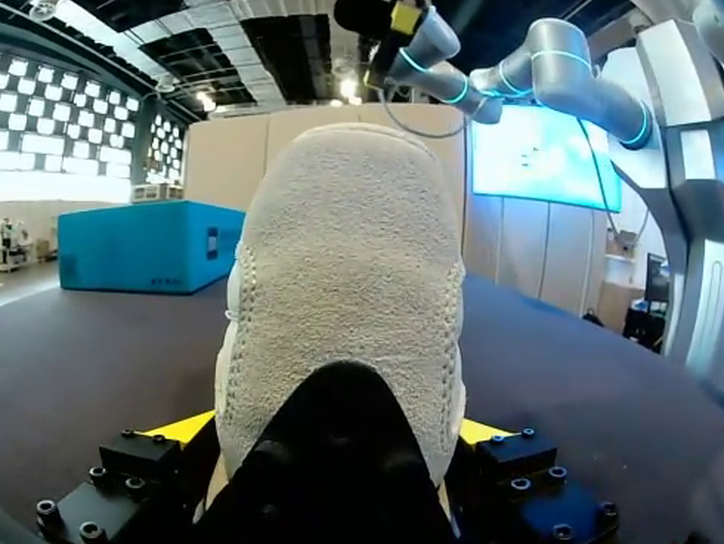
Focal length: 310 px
Seen from the camera, which is farther off, the surface at [203, 155] or the surface at [219, 212]? Reply in plain English.
My answer is the surface at [203, 155].
The surface at [179, 275] or the surface at [410, 188]: which one is nearer the camera? Reply in plain English.
The nearer one is the surface at [410, 188].
distance from the surface at [203, 155] to the surface at [179, 275]? Reply in plain English.
Estimated: 8.4 ft.
How much distance separates the camera from the surface at [209, 56]? Reply in plain English.
Roughly 13.1 ft from the viewpoint.
Guess how far the surface at [594, 231] is from the lens. Reply in plain English.
That's 7.1 ft.
